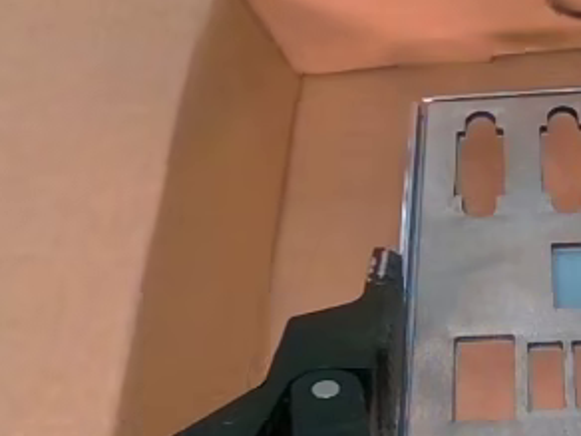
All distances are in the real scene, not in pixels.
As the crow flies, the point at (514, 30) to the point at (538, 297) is 9 centimeters.
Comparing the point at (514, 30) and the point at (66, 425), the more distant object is the point at (514, 30).
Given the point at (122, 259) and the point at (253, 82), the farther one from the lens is the point at (253, 82).
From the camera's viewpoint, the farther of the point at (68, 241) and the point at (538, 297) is the point at (68, 241).
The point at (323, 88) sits 25 centimeters from the camera.
